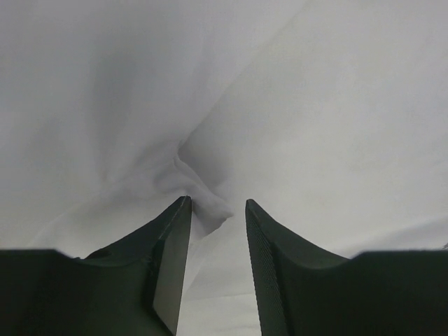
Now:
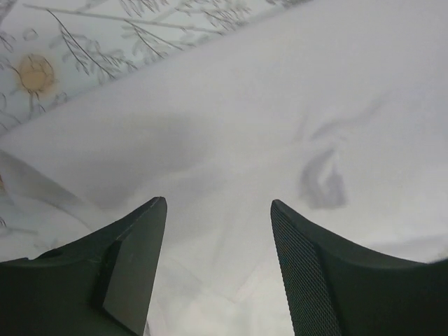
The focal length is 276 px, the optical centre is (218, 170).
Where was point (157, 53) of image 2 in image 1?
out of view
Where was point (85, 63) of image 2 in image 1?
out of view
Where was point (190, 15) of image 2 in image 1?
out of view
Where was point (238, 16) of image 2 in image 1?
out of view
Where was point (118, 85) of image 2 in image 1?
out of view
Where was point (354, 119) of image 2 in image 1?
out of view
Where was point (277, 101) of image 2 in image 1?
out of view
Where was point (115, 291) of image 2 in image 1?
on the gripper
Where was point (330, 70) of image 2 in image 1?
out of view
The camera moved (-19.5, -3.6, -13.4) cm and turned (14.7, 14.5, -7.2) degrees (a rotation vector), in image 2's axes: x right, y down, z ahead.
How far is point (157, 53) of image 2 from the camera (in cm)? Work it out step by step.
Same point in image 1: out of view, so can't triangulate
Estimated depth ≈ 16.3 cm
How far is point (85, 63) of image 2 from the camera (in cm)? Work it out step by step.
Same point in image 1: out of view, so can't triangulate
Estimated depth ≈ 15.3 cm
